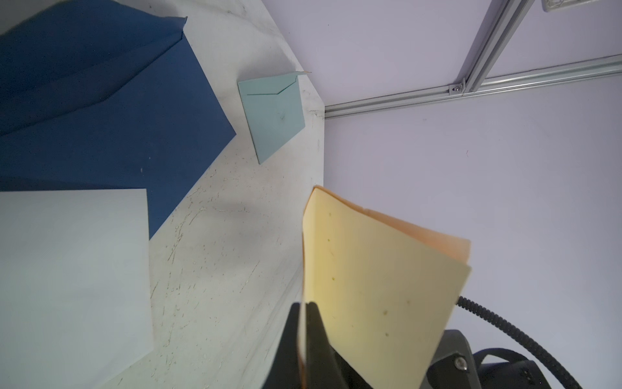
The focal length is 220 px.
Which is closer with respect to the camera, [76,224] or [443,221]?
[76,224]

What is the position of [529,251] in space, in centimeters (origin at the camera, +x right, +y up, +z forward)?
(52.7, -13.1, 51.2)

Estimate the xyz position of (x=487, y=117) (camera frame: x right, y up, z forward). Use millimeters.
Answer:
(481, 184, 578)

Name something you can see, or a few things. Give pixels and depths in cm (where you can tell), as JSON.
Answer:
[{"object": "paper", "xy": [380, 293]}, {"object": "dark blue envelope", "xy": [100, 111], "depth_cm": 15.2}]

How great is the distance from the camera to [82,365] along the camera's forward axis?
0.141 m

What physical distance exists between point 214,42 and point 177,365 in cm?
32.2

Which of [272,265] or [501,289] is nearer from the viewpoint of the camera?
[272,265]

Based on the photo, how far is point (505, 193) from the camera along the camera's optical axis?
0.543 m

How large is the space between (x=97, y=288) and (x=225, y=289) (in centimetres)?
13.3

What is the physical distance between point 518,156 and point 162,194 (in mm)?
750

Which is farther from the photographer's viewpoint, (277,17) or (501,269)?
(501,269)

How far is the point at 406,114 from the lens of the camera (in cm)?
65.1

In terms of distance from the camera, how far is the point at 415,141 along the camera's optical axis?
634 millimetres

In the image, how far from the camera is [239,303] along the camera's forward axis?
0.289 meters

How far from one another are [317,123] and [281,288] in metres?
0.409

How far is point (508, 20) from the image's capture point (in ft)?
1.208

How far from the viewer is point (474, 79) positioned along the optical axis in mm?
529

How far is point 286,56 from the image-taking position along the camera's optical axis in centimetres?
43.3
